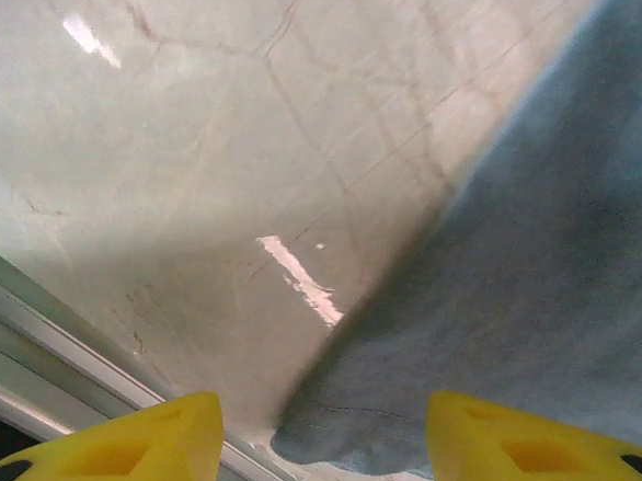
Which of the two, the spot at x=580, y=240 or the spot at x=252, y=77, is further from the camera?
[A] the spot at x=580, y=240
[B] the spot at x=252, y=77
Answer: A
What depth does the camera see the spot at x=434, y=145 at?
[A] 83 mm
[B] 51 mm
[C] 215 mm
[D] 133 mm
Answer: A
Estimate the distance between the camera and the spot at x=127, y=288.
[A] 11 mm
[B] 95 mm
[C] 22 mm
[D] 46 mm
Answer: B
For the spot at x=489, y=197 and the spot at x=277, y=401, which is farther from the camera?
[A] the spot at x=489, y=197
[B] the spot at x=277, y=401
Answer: B
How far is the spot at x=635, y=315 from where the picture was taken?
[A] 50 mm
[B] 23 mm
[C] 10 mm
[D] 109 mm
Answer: D
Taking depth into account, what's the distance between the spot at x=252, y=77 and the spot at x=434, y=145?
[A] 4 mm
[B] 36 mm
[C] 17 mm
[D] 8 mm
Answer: B
